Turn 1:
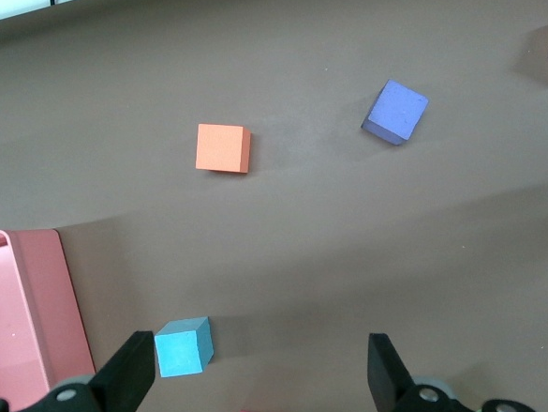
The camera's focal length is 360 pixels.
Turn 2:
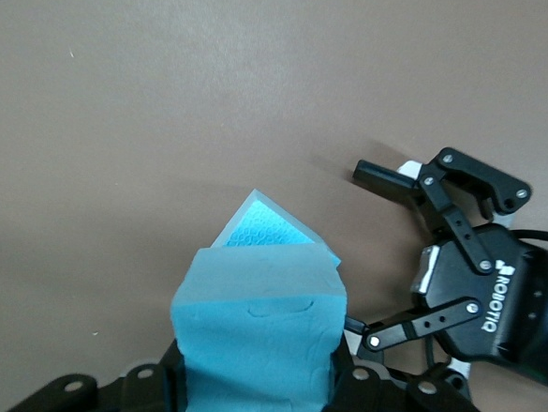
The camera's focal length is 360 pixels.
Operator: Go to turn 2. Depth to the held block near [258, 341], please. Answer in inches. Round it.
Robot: around 5 inches
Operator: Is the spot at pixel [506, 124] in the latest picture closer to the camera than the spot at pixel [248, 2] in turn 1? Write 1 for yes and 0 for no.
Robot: 1
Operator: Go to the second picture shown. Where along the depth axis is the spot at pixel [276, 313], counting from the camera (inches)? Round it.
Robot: around 5 inches
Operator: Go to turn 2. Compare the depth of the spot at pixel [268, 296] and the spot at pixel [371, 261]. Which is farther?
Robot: the spot at pixel [371, 261]
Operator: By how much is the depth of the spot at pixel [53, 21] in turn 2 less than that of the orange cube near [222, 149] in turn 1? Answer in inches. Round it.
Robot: 10 inches
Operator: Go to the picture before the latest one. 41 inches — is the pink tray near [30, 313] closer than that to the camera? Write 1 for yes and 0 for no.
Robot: 1
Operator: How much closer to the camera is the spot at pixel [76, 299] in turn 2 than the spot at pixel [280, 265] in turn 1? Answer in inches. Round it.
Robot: 11 inches
